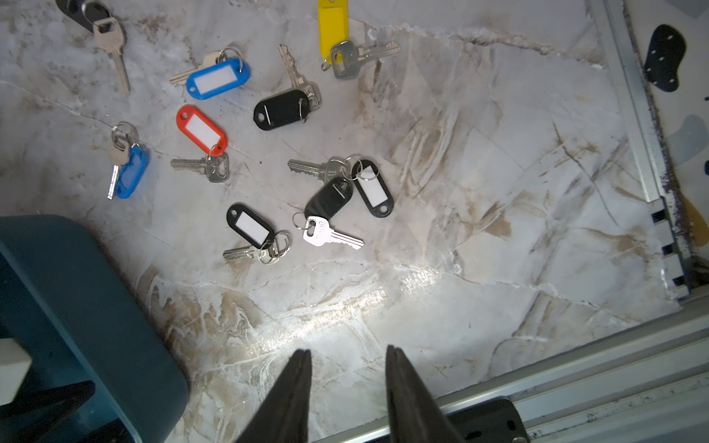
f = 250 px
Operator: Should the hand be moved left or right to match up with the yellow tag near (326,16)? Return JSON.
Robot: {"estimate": "left"}
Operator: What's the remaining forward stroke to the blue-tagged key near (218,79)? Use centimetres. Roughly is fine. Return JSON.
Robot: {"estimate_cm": 16}
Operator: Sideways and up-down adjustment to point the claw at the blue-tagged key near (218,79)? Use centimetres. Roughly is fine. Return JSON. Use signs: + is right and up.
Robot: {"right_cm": -10, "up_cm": 9}
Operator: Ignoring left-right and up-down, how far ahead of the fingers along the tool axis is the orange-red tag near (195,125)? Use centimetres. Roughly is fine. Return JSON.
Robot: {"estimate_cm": 16}
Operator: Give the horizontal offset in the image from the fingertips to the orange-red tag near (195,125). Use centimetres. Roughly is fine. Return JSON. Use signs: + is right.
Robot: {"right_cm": -13}
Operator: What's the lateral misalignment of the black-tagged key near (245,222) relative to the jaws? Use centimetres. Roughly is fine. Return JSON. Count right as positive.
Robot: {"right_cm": -9}
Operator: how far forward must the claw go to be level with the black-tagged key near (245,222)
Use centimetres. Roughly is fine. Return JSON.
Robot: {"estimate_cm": 13}
